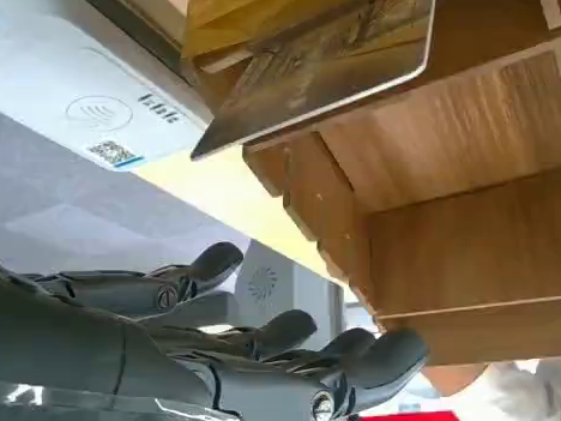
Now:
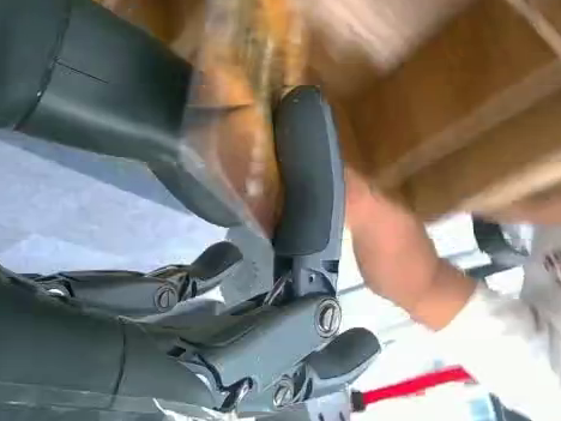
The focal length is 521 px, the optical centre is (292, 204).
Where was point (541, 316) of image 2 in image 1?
[555, 395]
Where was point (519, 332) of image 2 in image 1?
[529, 411]
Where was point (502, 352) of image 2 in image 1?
out of view
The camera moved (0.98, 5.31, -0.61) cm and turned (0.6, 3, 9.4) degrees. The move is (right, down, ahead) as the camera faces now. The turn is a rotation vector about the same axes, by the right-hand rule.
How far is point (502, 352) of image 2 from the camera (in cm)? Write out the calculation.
Same point in image 1: out of view, so can't triangulate
Estimated depth: about 70.7 cm
